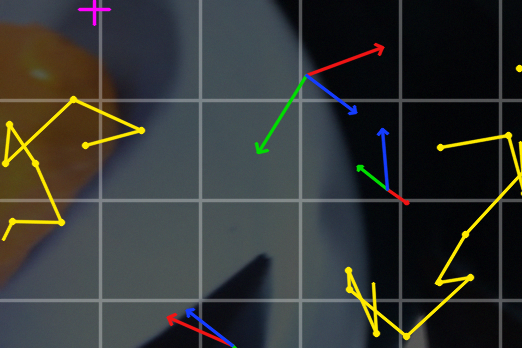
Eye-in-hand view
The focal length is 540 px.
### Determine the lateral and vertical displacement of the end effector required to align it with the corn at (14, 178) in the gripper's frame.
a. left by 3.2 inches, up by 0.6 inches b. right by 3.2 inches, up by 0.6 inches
a

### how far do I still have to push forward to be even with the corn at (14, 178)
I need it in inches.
0.7 inches.

